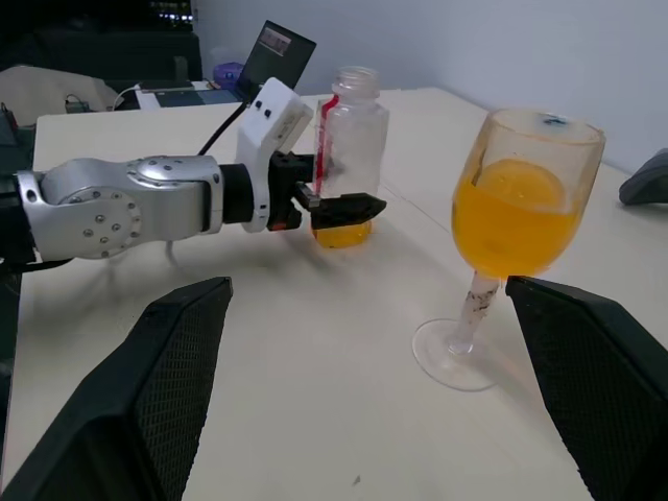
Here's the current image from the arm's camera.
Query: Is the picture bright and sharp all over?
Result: The table area is fairly clear and evenly lit, but the top left background is dark.
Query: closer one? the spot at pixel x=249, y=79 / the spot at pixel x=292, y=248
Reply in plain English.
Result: The spot at pixel x=292, y=248, I think.
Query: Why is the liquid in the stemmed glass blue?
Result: It isn't blue; it's orange.
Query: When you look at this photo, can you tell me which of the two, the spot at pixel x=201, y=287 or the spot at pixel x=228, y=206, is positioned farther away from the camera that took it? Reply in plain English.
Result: I'd go with the spot at pixel x=228, y=206.
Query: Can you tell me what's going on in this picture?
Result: A robot arm reaches its gripper toward a clear bottle holding a little orange liquid on a white table, with a stemmed glass of orange liquid between another gripper's dark fingers in the foreground.
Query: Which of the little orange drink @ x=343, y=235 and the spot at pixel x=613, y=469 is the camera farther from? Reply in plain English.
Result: Farther: the little orange drink @ x=343, y=235
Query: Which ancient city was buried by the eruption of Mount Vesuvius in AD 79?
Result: Pompeii
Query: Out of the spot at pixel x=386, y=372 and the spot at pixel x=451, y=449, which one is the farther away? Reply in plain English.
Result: The spot at pixel x=386, y=372 is further away.
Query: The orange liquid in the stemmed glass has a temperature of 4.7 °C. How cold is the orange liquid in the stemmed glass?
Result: 4.7 °C
